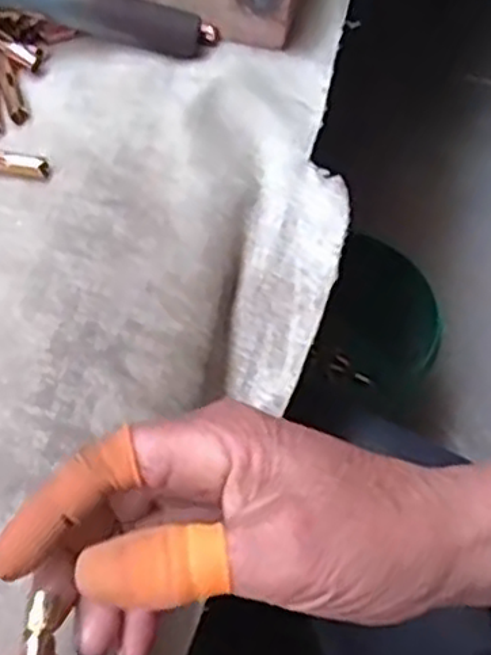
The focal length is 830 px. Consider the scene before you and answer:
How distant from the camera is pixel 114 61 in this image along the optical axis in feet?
1.39

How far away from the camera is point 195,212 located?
38.5 cm

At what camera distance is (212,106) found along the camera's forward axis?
414 mm

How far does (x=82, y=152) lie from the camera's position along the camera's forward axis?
0.40 m

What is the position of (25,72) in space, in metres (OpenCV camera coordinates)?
(-0.114, -0.132, 0.417)

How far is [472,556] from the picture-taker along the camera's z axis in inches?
10.38

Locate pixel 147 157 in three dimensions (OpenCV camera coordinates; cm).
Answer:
(-4.8, -8.2, 39.7)

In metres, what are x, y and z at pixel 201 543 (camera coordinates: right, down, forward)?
(-0.013, 0.063, 0.242)

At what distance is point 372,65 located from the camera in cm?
107.5

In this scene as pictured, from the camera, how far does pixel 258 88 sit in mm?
425

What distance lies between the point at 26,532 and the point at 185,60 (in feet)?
0.90

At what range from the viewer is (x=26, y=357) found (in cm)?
33.9

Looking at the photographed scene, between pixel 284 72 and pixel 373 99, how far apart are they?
2.339ft

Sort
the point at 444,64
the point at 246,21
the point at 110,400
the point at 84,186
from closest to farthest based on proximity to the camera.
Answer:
the point at 110,400, the point at 84,186, the point at 246,21, the point at 444,64

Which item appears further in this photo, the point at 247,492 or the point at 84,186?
the point at 84,186

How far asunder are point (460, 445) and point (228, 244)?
2.029 ft

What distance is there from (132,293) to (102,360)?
3.4cm

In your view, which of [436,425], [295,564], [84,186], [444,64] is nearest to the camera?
[295,564]

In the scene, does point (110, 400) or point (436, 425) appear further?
point (436, 425)

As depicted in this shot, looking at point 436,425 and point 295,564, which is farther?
point 436,425

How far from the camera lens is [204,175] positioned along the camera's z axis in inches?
15.58

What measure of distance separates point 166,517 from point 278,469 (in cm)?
5.3

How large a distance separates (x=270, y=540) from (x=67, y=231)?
190mm
